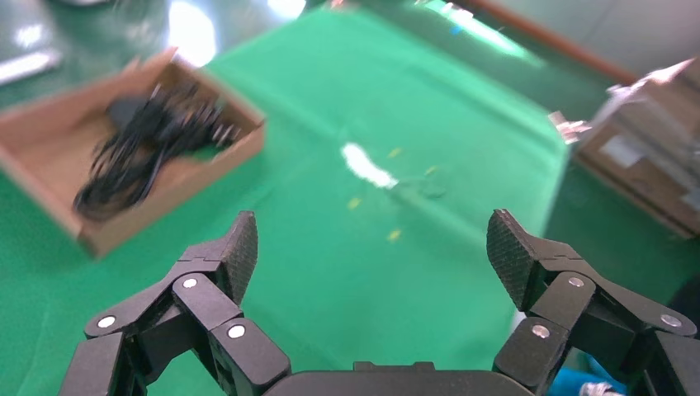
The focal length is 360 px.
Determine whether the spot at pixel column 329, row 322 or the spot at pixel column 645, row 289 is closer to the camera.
The spot at pixel column 329, row 322.
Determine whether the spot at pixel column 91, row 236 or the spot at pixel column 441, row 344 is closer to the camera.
The spot at pixel column 91, row 236.
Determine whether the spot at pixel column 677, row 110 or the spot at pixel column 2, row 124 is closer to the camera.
The spot at pixel column 2, row 124.
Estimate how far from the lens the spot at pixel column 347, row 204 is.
48.3 centimeters.
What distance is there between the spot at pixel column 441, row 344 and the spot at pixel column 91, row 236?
37.8 centimeters.
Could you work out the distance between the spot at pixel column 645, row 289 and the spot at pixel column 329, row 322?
173.7 centimeters.
